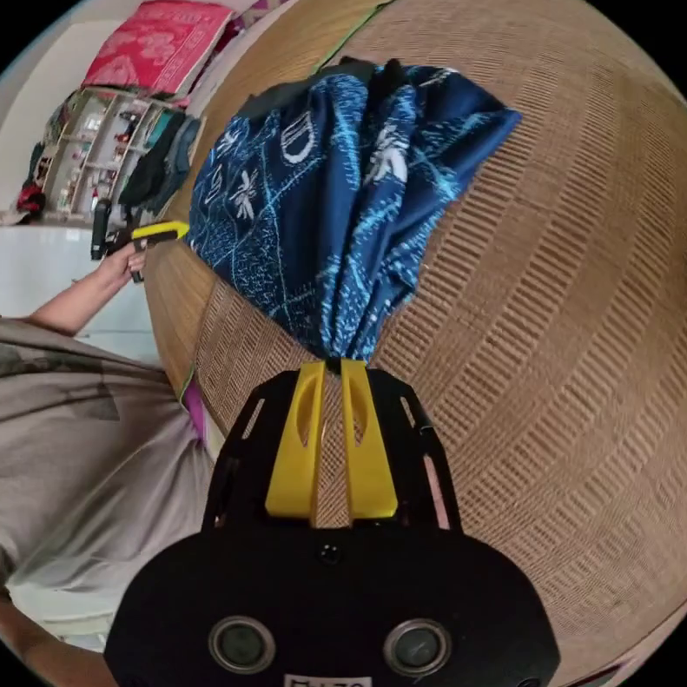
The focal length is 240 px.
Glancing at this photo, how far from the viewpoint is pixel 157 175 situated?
0.555 meters

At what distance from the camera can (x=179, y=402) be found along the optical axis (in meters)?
0.459

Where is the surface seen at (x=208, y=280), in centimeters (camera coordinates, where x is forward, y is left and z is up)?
(39.1, 24.0, 11.6)

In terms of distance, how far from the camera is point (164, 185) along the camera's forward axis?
596mm

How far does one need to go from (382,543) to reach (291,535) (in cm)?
2.1

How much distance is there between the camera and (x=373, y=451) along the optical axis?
73mm

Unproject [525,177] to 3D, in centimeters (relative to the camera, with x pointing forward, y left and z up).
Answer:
(13.3, -13.9, 13.0)

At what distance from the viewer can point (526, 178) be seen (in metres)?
0.133

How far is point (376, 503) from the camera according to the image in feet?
0.189

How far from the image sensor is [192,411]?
1.409 feet

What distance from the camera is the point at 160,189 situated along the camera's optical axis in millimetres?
607

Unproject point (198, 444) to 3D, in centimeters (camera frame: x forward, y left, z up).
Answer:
(41.5, 29.4, -19.8)

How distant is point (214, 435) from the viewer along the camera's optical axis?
1.257 feet
